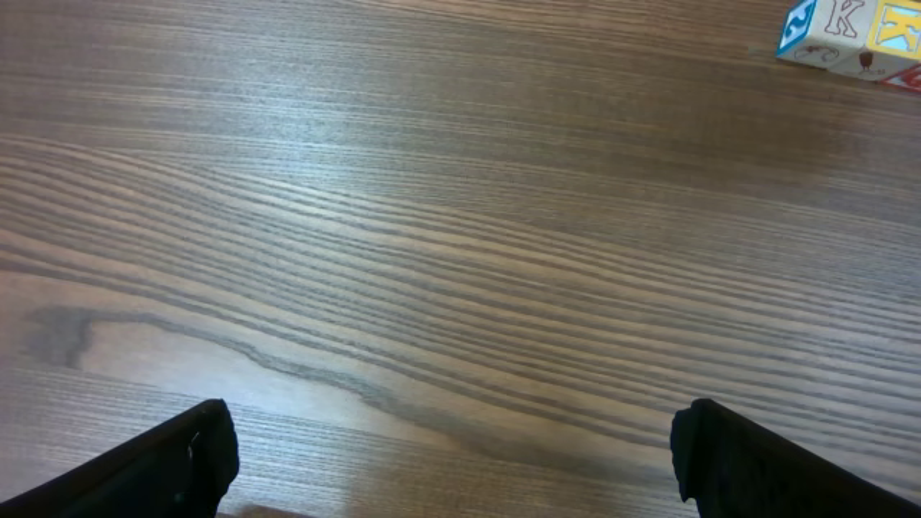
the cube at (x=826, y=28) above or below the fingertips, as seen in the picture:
above
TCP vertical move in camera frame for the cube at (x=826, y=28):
up
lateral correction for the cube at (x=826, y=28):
right
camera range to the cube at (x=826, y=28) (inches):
9.8
